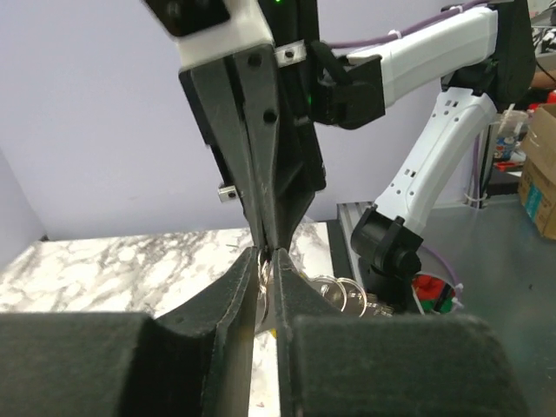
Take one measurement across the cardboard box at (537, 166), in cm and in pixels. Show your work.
True span ~ 21.9 cm
Edge pixels: (537, 109), (537, 227)
Span in the image = 227 - 109 = 118 px
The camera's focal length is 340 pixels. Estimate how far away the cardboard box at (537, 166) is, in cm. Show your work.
Distance = focal length * true span / span in the image = 340 * 21.9 / 118 = 63.1 cm
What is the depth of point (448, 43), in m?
0.36
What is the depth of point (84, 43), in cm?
64.5
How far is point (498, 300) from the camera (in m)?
0.51
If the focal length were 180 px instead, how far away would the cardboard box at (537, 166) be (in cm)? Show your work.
Distance = focal length * true span / span in the image = 180 * 21.9 / 118 = 33.4 cm
